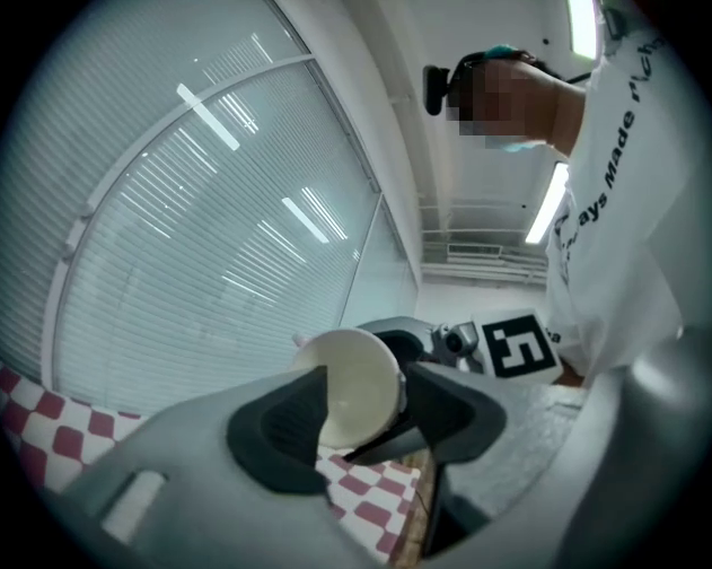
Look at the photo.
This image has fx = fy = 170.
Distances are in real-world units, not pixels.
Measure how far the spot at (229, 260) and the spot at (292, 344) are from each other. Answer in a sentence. Measured point to point, the spot at (229, 260) and the spot at (292, 344) are 18.6 inches apart.
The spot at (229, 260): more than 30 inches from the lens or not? no
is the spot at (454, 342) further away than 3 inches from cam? yes
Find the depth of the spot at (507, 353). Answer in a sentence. The range from the camera to the spot at (507, 353) is 4.1 inches.
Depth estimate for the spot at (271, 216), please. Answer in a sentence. In this image, the depth of the spot at (271, 216) is roughly 24.0 inches.
